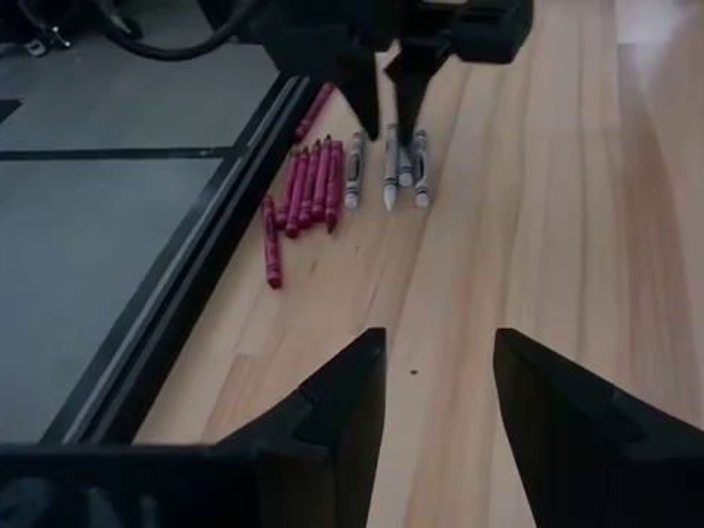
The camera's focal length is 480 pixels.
Say whether the red crayon at column 272, row 244 is left of the gripper.
Yep.

How far must the jaws travel forward to reach the level of the red crayon at column 272, row 244? (Unit: inches) Round it. Tell me briefly.
About 8 inches.

